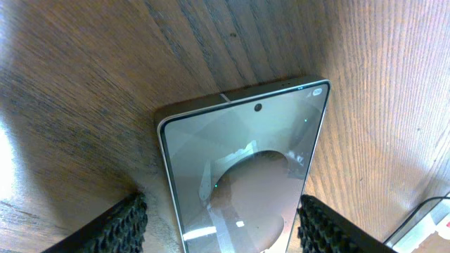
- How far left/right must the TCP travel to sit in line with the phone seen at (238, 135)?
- right 0.2 in
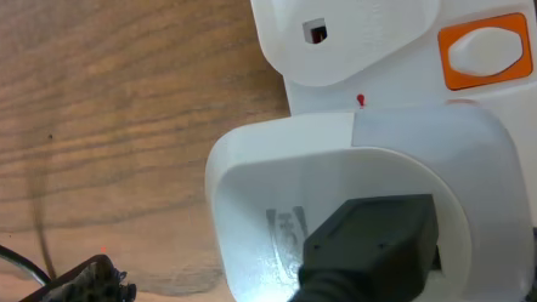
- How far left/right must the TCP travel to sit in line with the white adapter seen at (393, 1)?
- right 0.9 in
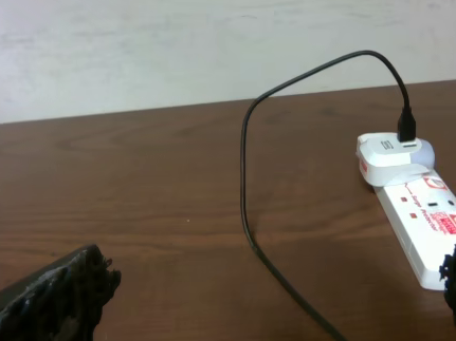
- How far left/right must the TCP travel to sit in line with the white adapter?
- right 5.3 in
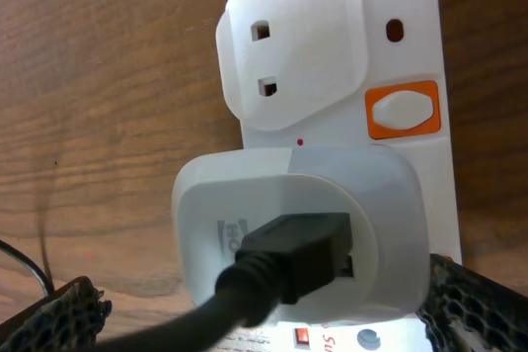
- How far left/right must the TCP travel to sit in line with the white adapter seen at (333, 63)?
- right 1.0 in
